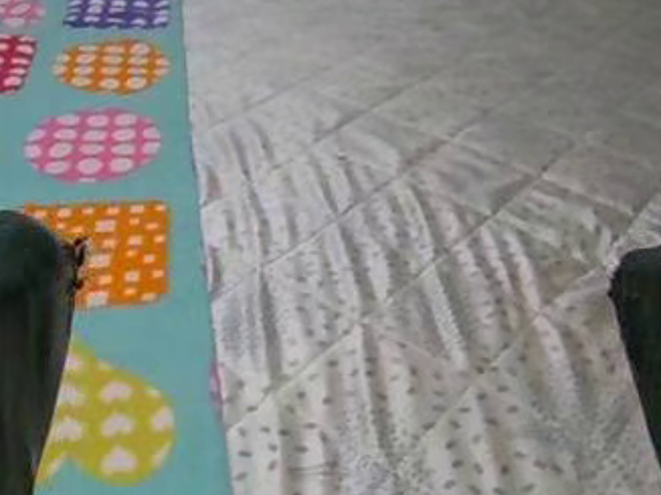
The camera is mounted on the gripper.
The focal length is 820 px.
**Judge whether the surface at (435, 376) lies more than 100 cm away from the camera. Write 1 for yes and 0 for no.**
0

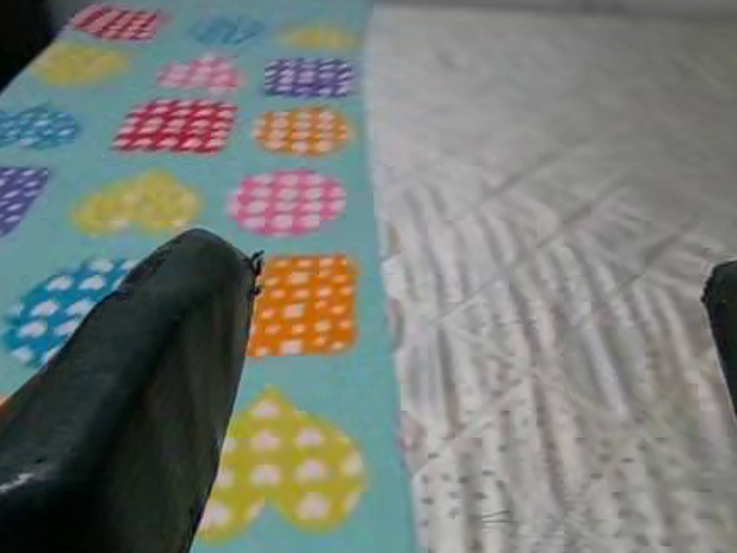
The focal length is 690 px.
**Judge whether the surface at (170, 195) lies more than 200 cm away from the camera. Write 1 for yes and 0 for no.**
0

